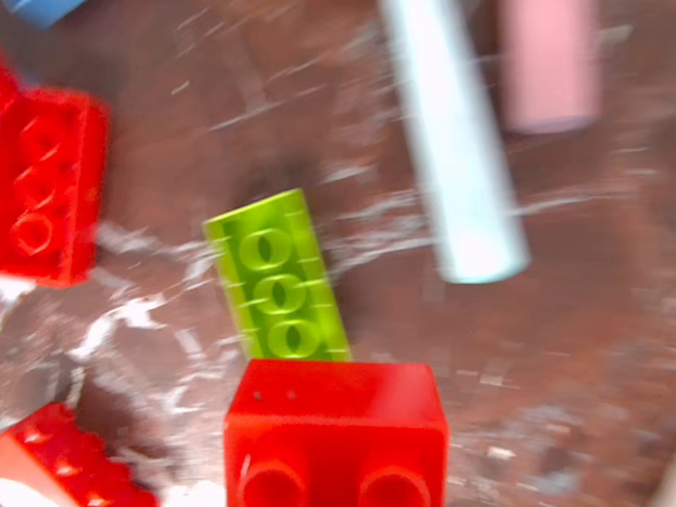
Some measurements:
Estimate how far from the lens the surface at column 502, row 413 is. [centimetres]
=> It's roughly 21.0cm from the lens.
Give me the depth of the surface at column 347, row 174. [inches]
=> It's about 8.0in away.
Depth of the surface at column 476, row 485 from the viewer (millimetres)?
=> The depth is 212mm.
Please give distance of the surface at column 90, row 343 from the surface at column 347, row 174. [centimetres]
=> Estimated: 12.3cm.
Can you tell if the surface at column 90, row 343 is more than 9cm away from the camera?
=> Yes
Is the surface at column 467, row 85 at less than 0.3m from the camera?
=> Yes
